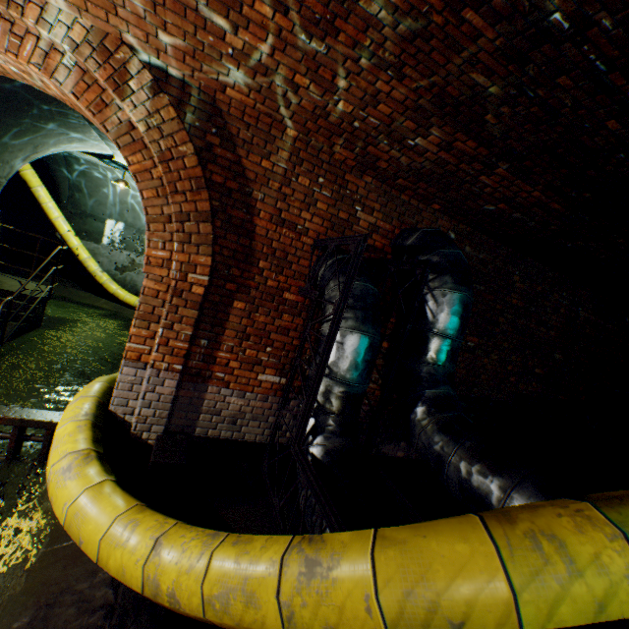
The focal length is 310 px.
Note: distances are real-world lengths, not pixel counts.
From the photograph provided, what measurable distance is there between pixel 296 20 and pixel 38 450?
17.5 feet

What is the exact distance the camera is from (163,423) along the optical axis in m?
3.64

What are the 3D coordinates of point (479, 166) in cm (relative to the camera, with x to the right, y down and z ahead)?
(180, -161, 343)

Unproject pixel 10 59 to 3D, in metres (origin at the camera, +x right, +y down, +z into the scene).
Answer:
(-2.76, -2.31, 2.85)

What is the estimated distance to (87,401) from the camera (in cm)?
344

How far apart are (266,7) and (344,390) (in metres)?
3.12

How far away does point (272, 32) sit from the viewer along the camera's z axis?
2.49 m

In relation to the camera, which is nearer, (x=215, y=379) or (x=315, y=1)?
(x=315, y=1)

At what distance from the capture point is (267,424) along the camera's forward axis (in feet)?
13.8

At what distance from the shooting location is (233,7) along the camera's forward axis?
7.75 feet

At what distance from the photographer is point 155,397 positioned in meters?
3.56

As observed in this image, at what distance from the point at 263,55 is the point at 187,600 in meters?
3.92

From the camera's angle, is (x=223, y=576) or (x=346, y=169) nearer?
(x=223, y=576)

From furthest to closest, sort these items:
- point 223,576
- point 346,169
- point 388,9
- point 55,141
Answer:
1. point 55,141
2. point 346,169
3. point 388,9
4. point 223,576

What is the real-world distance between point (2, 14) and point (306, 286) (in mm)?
3561

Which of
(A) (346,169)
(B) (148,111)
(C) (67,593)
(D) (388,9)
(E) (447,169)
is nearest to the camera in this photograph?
(D) (388,9)

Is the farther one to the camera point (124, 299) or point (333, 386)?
point (124, 299)

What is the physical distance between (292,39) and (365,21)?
0.62m

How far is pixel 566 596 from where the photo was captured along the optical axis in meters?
1.19

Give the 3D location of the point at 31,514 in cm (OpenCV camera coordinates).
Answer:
(-274, 194, 305)

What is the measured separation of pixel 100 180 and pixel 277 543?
1265 cm

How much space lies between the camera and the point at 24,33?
109 inches

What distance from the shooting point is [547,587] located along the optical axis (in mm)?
1195
